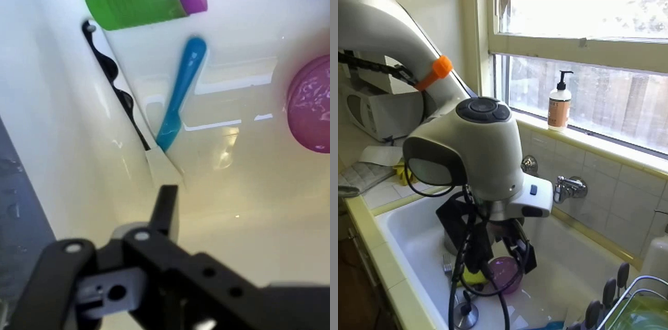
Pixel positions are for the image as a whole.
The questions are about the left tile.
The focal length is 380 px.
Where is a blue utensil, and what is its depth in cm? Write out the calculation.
Pixel: (182, 91)
Edges: (161, 148), (199, 36)
Size in the image = √((199 − 161)² + (148 − 36)²) = 118 px
Physical size ≈ 14.6 cm
Depth = focal length × physical size ÷ size in the image = 380 × 14.6 ÷ 118 = 47.0 cm
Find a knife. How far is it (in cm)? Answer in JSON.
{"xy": [115, 78], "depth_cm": 42.9}
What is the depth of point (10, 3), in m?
0.33
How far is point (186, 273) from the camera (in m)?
0.09
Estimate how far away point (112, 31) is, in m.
0.41
